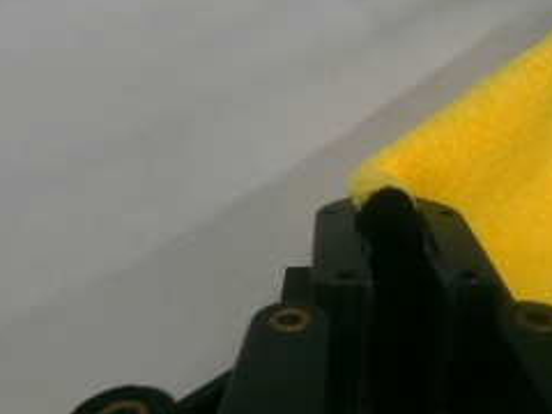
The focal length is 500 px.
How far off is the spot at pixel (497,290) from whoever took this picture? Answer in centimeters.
That's 6.8 cm.
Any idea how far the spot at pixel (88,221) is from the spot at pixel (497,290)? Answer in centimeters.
I get 8.7 cm.
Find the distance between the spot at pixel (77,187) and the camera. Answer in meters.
Close to 0.118 m.
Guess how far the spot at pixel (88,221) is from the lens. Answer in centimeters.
Approximately 11.5 cm.
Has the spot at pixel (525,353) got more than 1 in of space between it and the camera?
yep
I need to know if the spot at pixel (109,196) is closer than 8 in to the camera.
yep
